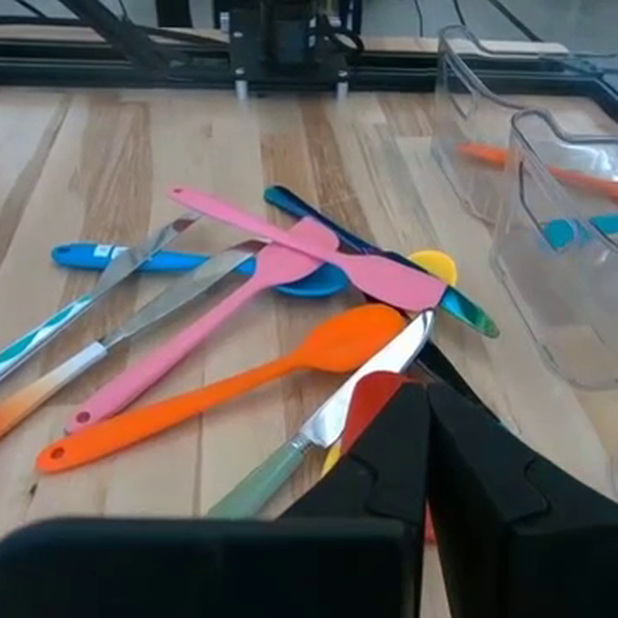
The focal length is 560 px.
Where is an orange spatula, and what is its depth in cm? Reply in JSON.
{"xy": [236, 381], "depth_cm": 30.8}
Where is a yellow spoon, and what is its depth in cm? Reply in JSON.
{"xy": [430, 263], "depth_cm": 39.8}
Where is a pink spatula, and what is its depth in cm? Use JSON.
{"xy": [296, 254], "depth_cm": 37.7}
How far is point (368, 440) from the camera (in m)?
0.079
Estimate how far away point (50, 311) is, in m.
0.343
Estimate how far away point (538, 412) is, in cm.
32.8
